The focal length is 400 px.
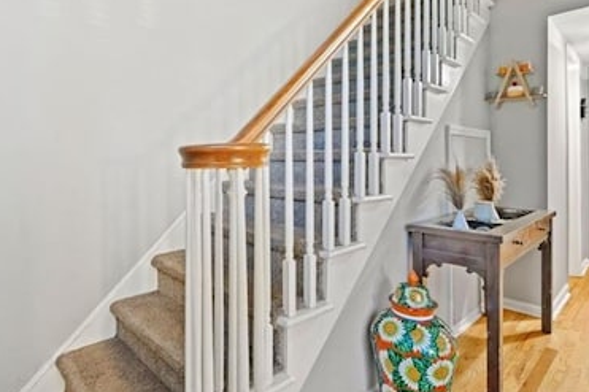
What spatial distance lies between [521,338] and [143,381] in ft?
7.73

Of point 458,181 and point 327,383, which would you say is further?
point 458,181

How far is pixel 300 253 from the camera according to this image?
5.67ft

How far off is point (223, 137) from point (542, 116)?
89.7 inches

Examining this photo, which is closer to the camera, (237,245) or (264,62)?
(237,245)

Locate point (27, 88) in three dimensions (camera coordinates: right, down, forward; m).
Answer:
(-1.21, -0.49, 1.60)

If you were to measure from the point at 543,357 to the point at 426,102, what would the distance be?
163cm

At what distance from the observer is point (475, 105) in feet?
9.93

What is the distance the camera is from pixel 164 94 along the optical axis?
2119 millimetres

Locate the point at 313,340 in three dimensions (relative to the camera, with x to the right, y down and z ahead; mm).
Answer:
(52, 525, 1583)

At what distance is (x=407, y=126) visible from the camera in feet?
6.66

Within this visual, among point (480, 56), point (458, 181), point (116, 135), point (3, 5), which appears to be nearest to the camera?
point (3, 5)

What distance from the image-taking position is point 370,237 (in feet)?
6.06

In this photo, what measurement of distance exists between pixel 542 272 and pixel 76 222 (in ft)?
9.54

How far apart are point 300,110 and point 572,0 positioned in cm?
197

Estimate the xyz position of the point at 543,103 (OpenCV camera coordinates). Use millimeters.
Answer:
(1720, -677, 3052)

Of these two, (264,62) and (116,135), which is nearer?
(116,135)

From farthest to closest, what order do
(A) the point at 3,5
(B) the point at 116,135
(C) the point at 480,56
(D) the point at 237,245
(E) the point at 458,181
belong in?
1. (C) the point at 480,56
2. (E) the point at 458,181
3. (B) the point at 116,135
4. (A) the point at 3,5
5. (D) the point at 237,245

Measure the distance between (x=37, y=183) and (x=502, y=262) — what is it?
2189 millimetres

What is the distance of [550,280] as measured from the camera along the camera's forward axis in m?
2.94

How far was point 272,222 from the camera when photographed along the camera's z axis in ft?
6.66

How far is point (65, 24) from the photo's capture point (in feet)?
5.50

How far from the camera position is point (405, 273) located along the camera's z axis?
2.26 meters
